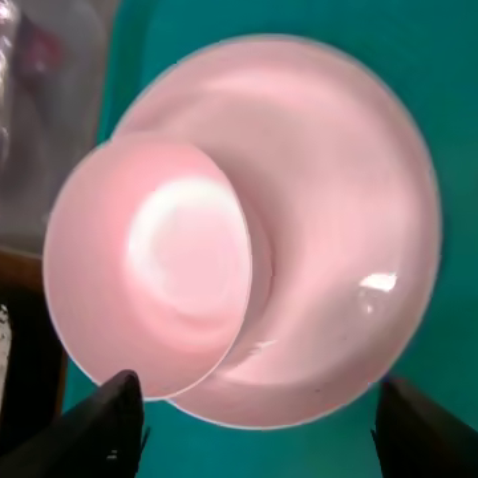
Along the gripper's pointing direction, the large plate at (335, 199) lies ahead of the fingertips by 0.116 m.
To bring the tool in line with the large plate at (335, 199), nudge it right.
